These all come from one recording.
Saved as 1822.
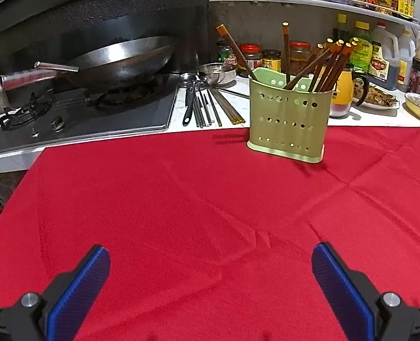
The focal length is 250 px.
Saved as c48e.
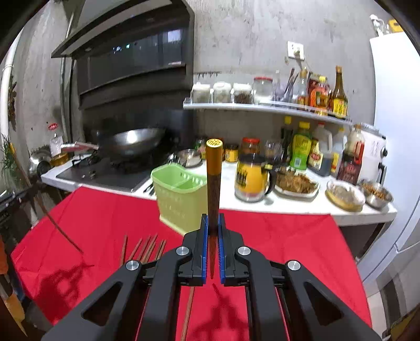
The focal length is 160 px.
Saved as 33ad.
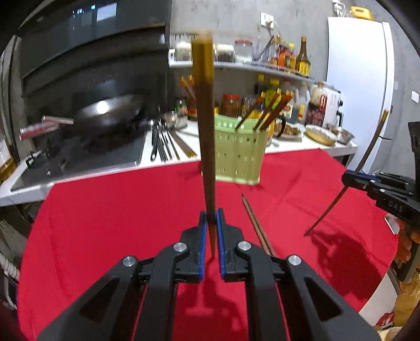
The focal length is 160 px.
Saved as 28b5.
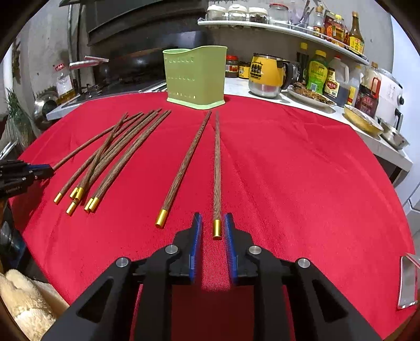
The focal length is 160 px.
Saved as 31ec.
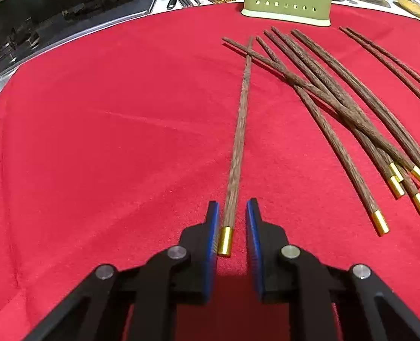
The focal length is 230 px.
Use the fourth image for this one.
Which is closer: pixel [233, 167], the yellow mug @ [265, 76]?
Pixel [233, 167].
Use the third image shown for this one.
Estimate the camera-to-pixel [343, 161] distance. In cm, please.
78.9 cm.
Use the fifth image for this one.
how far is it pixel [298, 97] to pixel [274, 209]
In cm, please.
10.5 cm.
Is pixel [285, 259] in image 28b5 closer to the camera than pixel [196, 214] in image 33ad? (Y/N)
Y.
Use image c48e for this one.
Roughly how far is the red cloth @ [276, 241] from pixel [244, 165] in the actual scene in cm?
22.8 cm.
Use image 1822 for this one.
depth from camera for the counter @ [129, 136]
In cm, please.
52.3 cm.
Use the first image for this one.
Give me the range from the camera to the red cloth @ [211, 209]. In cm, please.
34.7 cm.
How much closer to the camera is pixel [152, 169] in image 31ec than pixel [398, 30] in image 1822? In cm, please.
50.6 cm.
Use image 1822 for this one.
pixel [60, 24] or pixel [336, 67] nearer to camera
Pixel [336, 67].
